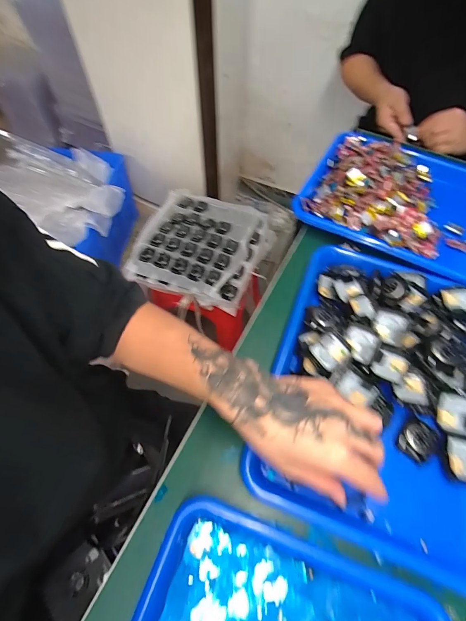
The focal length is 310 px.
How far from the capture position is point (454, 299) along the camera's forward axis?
15.74 inches

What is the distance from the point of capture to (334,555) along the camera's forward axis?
0.897 ft

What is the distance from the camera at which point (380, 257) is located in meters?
0.434

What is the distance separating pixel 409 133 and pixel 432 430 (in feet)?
2.115

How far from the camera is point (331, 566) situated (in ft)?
0.888

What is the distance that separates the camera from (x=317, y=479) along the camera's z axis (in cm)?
26.1

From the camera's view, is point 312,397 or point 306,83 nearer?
point 312,397

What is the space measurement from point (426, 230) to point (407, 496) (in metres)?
0.357

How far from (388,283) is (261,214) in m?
0.558

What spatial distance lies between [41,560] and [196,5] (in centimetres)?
142.3

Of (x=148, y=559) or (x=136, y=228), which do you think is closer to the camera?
(x=148, y=559)

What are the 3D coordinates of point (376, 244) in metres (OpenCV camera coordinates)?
(0.204, -0.093, 0.438)

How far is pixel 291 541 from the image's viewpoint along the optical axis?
0.278m

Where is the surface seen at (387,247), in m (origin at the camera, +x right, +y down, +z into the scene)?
(0.216, -0.088, 0.433)

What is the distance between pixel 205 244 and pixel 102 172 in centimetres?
71.9

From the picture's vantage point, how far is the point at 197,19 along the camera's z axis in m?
1.045

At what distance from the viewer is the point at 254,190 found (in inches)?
58.64

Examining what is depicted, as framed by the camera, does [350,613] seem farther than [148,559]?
No

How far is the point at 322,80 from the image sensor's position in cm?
105.5

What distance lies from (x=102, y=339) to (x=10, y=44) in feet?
5.869

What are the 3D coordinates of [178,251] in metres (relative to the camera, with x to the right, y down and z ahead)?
(-0.143, -0.156, 0.817)

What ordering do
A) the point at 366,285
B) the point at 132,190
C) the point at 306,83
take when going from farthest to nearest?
the point at 132,190 > the point at 306,83 > the point at 366,285

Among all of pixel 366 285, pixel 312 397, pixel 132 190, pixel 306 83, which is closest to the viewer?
pixel 312 397
